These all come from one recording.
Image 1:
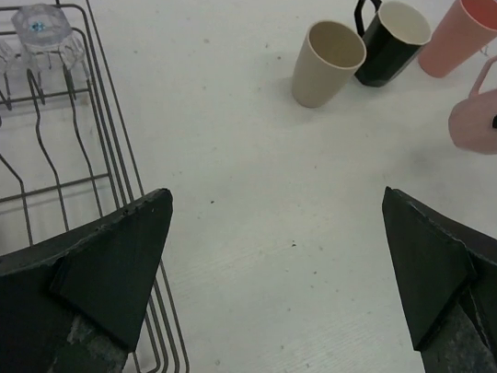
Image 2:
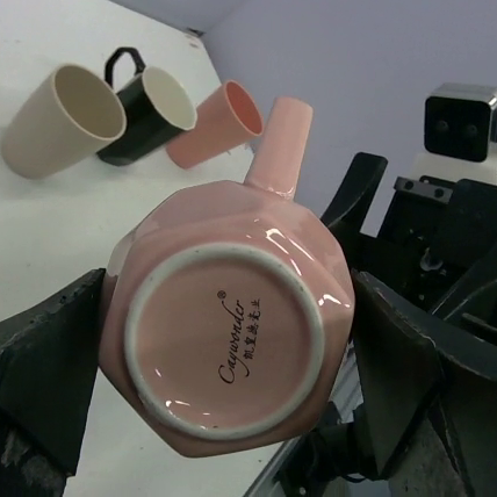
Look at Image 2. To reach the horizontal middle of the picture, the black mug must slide right.
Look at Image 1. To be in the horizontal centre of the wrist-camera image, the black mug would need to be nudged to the left.
